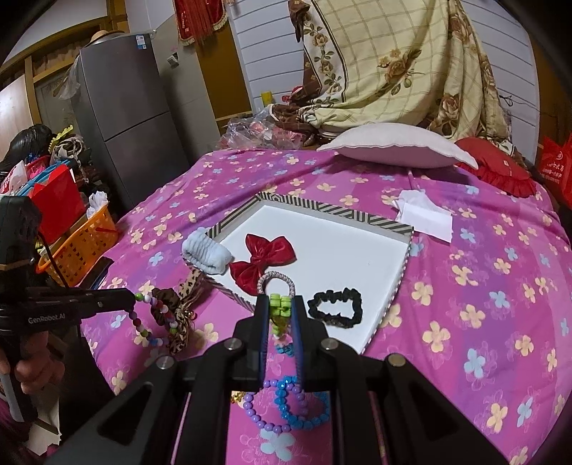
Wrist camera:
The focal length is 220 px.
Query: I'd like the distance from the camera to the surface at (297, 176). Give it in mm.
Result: That's 585 millimeters.
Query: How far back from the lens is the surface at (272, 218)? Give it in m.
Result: Roughly 0.448 meters from the viewpoint.
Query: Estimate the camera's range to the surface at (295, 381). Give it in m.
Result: Roughly 0.199 meters.
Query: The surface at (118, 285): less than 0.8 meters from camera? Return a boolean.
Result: True
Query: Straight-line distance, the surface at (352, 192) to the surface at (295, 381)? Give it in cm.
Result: ~41.2 centimeters
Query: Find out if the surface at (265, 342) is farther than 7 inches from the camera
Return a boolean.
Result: False
